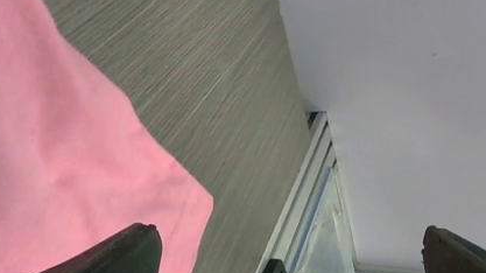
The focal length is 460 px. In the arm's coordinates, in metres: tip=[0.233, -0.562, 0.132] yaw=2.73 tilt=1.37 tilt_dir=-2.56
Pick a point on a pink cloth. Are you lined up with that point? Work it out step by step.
Pink cloth: at (44, 163)
Spot straight below the gripper: (40, 231)
Error right in the image ≈ -0.001 m
Error up in the image ≈ 0.027 m
Image right, in the arm's axes = (cos(yaw), sin(yaw)) = (cos(2.73), sin(2.73)) = (-0.916, 0.400)
Image up, in the arm's axes = (-sin(yaw), cos(yaw)) = (-0.400, -0.916)
Move = error right · image right + error up · image up = -0.001 · (-0.916, 0.400) + 0.027 · (-0.400, -0.916) = (-0.010, -0.025) m
Goal = tip + move = (0.233, -0.562) + (-0.010, -0.025) = (0.223, -0.587) m
Distance to move = √((-0.010)² + (-0.025)²) = 0.027 m
Lined up (within 0.02 m)? 0.027 ≥ 0.02, so no
